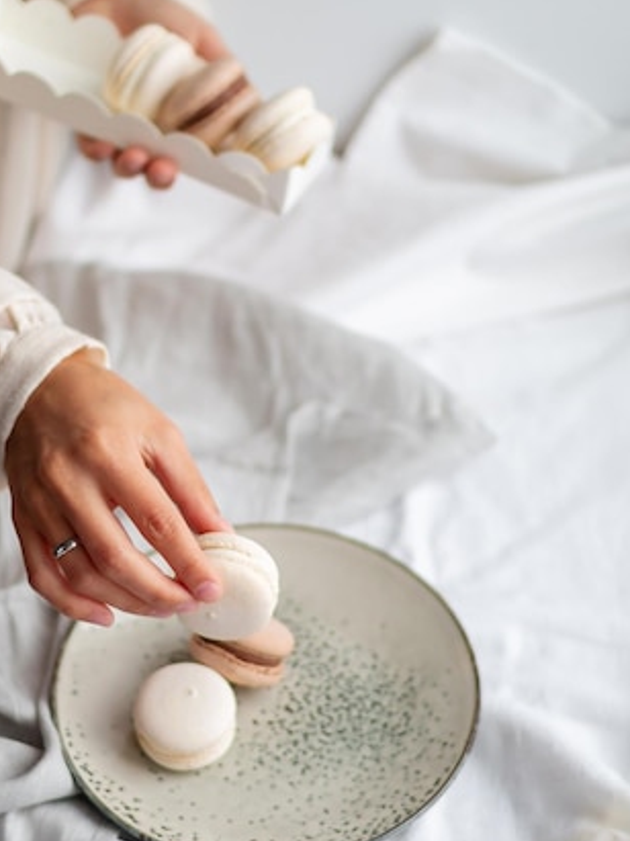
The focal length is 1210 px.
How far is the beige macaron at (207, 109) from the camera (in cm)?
93.7
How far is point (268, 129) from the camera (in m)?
0.91
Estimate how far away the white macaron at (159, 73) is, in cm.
95.0
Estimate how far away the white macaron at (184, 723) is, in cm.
75.6
